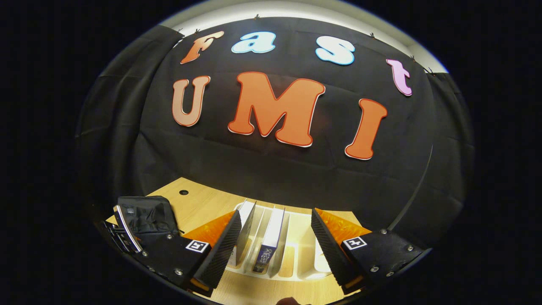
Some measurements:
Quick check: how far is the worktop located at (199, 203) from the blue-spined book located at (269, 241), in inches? 20
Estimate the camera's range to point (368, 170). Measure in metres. 0.49
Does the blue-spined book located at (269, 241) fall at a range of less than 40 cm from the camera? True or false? true
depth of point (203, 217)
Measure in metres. 0.46
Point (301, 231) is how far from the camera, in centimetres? 37
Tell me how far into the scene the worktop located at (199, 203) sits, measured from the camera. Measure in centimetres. 54
